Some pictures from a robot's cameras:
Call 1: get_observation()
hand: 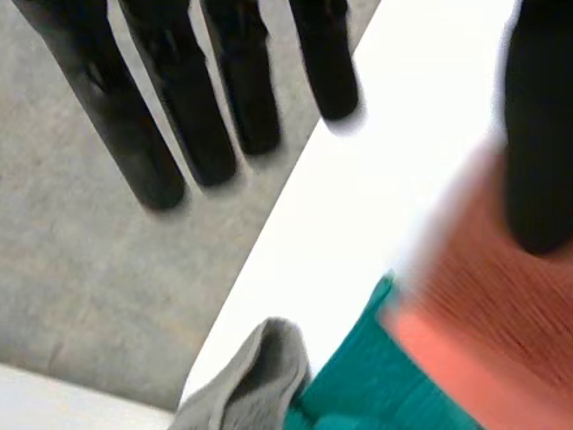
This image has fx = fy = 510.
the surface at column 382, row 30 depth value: 47.7 centimeters.
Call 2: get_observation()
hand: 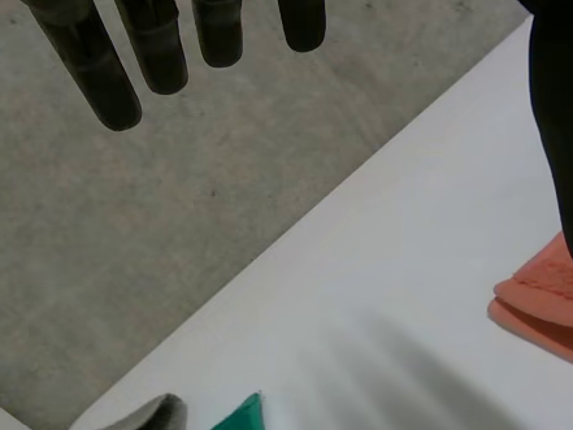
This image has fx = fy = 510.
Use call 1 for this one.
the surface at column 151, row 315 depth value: 54.2 centimeters.
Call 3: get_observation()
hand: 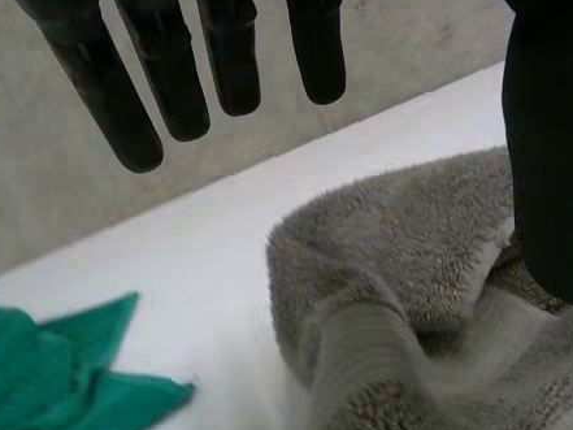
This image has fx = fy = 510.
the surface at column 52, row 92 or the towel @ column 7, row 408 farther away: The surface at column 52, row 92.
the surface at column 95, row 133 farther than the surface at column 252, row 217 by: 14.1 centimeters.
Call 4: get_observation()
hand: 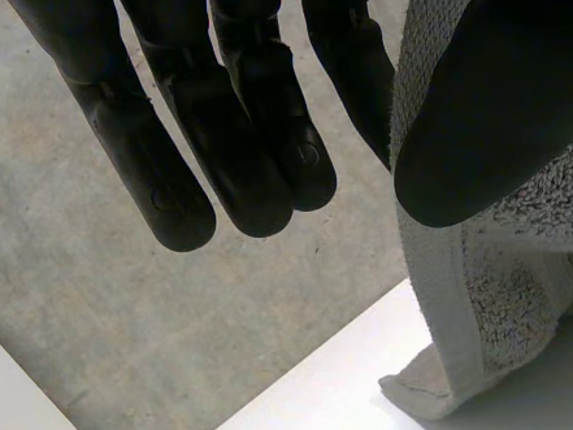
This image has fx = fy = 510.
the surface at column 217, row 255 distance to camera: 62.7 centimeters.
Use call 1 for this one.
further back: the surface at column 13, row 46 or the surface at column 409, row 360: The surface at column 13, row 46.
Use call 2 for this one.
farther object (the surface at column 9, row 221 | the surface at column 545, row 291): The surface at column 9, row 221.
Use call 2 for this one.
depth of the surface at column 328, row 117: 67.0 centimeters.
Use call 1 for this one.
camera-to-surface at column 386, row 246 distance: 28.9 centimeters.
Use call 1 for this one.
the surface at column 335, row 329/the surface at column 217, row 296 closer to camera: The surface at column 335, row 329.
